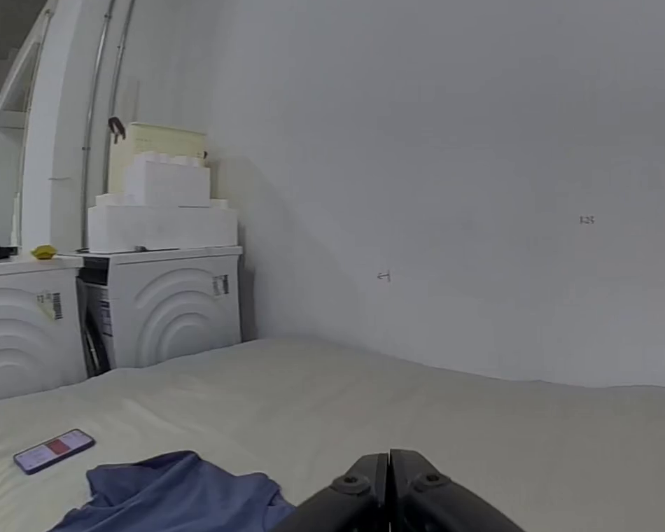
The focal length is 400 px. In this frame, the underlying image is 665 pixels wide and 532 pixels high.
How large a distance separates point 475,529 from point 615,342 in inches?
44.75

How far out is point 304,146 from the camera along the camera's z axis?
4.964 feet

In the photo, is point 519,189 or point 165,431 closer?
point 165,431

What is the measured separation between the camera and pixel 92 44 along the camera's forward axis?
1.701 metres

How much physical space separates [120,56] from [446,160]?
1.881m

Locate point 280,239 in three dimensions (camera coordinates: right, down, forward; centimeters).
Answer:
(-21.2, -10.9, 160.8)

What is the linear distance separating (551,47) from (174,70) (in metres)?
1.991

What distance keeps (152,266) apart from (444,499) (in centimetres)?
133.2

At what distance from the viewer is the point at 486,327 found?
3.701ft

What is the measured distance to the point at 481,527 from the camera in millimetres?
62

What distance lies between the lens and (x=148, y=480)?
53.5 centimetres

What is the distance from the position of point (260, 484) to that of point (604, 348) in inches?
37.63

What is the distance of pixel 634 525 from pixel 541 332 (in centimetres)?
72.3

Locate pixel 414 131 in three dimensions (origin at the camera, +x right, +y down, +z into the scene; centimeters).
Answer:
(25.9, -44.1, 123.8)

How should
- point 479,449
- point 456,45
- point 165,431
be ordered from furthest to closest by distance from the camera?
point 456,45
point 165,431
point 479,449

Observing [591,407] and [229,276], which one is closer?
[591,407]

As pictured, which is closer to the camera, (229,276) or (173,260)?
(173,260)

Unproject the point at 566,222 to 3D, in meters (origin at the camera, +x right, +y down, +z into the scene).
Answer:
(0.647, -0.127, 0.975)

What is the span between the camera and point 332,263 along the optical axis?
57.53 inches

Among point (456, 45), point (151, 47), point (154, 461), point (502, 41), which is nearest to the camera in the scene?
point (154, 461)

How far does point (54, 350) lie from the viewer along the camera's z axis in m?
0.964

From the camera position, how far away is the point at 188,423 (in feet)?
2.492

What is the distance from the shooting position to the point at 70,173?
1725mm
